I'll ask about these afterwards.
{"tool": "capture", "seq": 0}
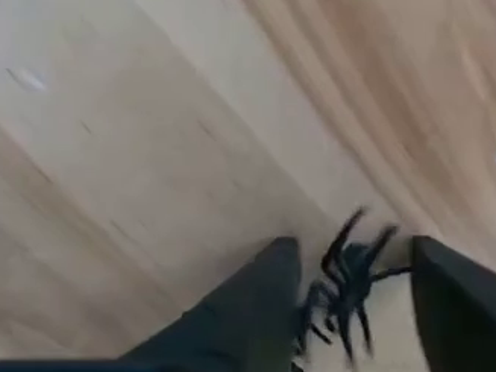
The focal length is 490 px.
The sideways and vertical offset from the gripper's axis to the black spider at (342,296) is 0.4 cm to the left and 0.9 cm down.
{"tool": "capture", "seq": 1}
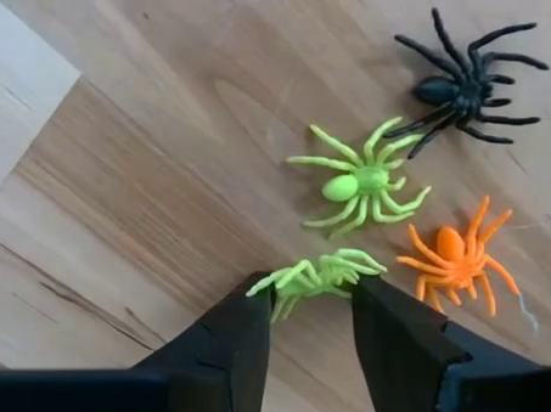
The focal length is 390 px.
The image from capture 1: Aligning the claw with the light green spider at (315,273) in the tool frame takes 0.1 cm to the left and 0.8 cm up.
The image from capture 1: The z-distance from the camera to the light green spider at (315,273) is 9.8 cm.
